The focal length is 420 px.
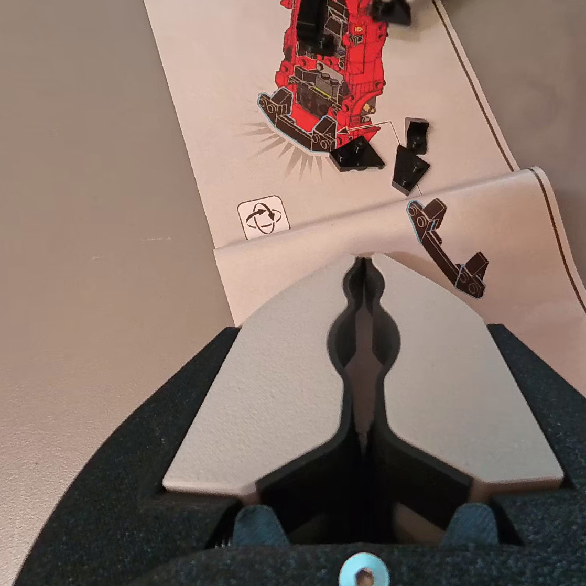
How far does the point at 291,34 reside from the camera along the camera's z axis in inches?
7.08

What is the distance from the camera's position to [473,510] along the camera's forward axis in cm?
5.6

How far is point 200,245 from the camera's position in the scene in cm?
15.7

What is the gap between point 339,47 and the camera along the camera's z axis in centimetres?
17.8

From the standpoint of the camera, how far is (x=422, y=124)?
0.164 m

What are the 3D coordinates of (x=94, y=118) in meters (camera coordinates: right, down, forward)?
(-0.069, -0.065, 0.170)

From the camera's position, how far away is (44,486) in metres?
0.139

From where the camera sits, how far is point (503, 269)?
0.145 m

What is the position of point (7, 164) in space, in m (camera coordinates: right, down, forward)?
(-0.095, -0.045, 0.166)

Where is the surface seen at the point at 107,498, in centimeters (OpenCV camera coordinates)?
(-2.6, 3.0, 7.0)

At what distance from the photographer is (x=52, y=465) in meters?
0.140

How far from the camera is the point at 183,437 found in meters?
0.076
